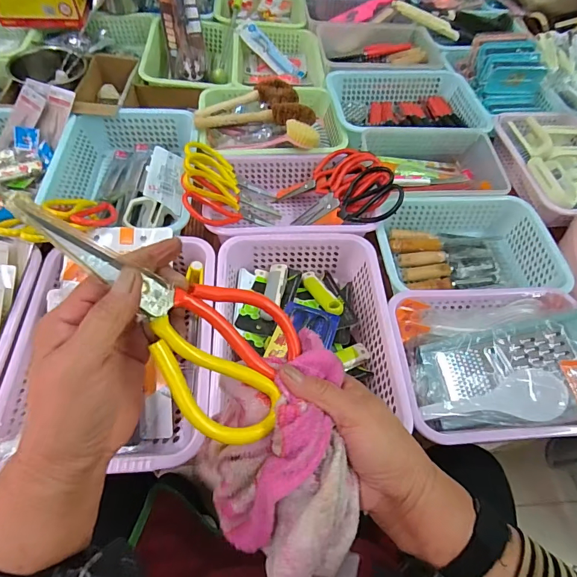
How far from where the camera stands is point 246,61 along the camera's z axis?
1.061 meters

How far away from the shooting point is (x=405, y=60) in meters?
1.044

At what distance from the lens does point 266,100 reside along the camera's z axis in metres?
0.796

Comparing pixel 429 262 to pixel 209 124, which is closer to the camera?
pixel 429 262

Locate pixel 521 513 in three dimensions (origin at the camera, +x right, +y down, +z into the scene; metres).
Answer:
(0.558, 0.538, 0.938)

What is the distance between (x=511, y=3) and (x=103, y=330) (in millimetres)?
1584

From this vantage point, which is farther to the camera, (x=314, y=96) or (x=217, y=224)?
(x=314, y=96)

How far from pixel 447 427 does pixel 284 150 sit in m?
0.567

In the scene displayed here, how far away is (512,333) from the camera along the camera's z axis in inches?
21.88

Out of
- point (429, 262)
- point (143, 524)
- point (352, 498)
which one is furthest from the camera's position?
point (429, 262)

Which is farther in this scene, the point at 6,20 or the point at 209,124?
the point at 6,20

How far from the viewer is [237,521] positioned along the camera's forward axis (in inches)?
11.46

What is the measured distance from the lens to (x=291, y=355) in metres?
0.304

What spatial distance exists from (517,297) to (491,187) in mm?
278

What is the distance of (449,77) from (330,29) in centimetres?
38.3

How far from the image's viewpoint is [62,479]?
21.7 cm

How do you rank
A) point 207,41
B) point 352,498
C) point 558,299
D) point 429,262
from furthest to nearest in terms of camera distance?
point 207,41
point 429,262
point 558,299
point 352,498

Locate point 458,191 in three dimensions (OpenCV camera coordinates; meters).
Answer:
(0.334, -0.191, 0.770)

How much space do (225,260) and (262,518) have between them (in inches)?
15.82

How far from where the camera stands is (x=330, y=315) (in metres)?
0.584

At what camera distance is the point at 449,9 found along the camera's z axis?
1.121 meters

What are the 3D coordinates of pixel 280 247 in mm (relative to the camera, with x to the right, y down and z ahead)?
(-13, -67, 648)

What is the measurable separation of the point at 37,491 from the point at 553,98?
1.219m
